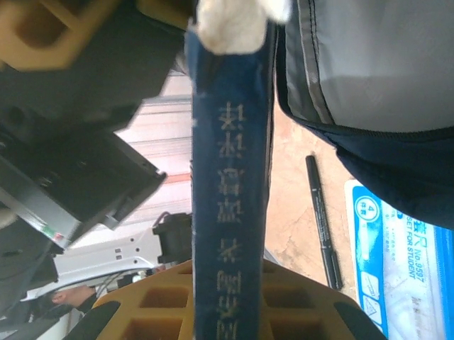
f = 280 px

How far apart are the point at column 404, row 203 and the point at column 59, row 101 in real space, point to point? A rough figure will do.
approx 20 centimeters
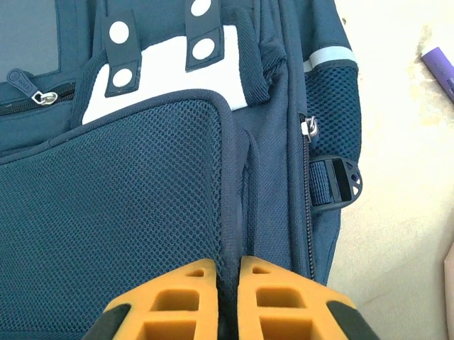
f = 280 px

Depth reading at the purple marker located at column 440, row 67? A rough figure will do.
Approximately 27 centimeters.
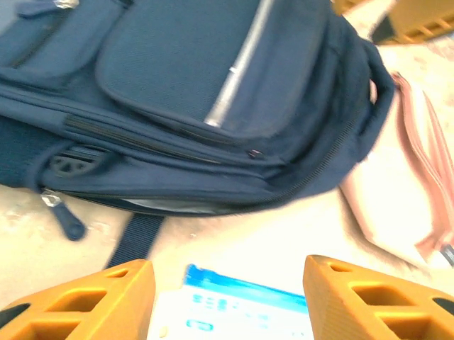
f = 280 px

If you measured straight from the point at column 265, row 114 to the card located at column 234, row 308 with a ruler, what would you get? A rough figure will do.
Looks like 14 centimeters.
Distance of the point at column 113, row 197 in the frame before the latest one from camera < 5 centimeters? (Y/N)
N
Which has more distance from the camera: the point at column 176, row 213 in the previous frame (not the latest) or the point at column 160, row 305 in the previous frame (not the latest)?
The point at column 176, row 213 in the previous frame (not the latest) is deeper.
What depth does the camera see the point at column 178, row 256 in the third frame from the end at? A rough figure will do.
The depth is 46 centimeters.
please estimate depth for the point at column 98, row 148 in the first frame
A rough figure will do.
10 centimeters from the camera.
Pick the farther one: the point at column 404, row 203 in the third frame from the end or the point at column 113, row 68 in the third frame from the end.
I'd go with the point at column 404, row 203 in the third frame from the end.
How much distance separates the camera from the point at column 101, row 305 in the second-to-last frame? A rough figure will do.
Maybe 12 centimeters.
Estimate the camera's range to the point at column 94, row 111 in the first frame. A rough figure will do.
Depth: 8 centimeters.
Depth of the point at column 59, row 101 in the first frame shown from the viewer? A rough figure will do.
7 centimeters, roughly.
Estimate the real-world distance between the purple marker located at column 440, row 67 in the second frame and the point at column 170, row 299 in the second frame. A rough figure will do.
Roughly 33 centimeters in a straight line.
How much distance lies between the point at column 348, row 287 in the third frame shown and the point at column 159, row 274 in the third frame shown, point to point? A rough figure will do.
Around 16 centimeters, point to point.
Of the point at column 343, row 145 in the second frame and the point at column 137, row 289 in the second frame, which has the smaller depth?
I'd say the point at column 137, row 289 in the second frame.
